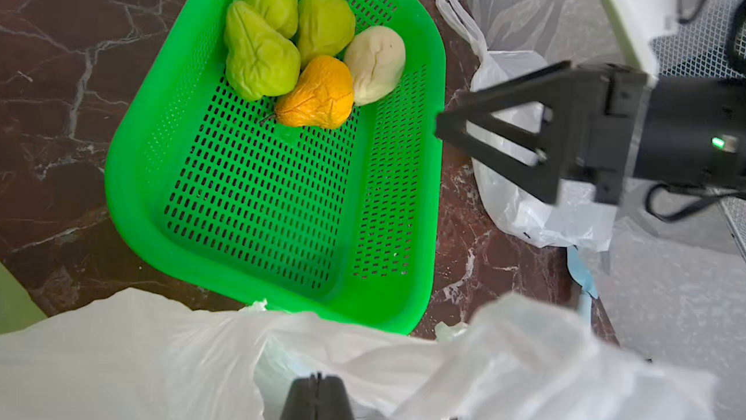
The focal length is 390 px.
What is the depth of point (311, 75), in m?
0.396
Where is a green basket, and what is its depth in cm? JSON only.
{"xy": [287, 216], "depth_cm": 39.0}
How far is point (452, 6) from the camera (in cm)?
67.4
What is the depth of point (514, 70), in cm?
60.1
